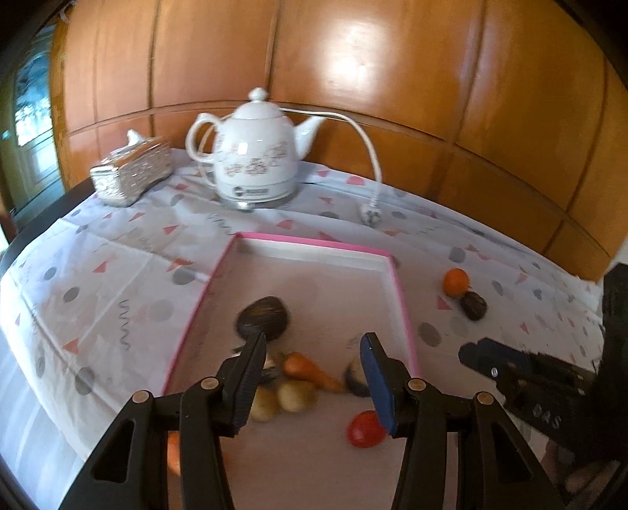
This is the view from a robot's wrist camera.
The extra depth of point column 426, row 260 over point column 286, row 431 is 17.3 cm.
Relative to the camera, point column 119, row 384 sits at a depth of 14.6 cm.
From the lens, point column 437, row 152 is about 39.1 cm away.
The camera is separated from point column 230, row 327 by 21.1 cm.
